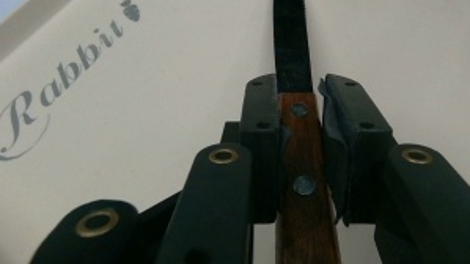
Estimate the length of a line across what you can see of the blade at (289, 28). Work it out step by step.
True size ~ 1.3 cm
Edge pixels: (274, 29), (305, 27)
Apparent size = sqrt((305 - 274)**2 + (29 - 27)**2) = 31 px
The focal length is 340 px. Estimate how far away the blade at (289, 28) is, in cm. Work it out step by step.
Distance from the camera = focal length * true size / apparent size = 340 * 1.3 / 31 = 14.3 cm
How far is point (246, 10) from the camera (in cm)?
17.7
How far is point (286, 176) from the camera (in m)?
0.09
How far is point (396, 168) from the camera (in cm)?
7.2
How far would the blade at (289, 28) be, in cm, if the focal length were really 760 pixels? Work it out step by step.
Distance from the camera = focal length * true size / apparent size = 760 * 1.3 / 31 = 31.9 cm
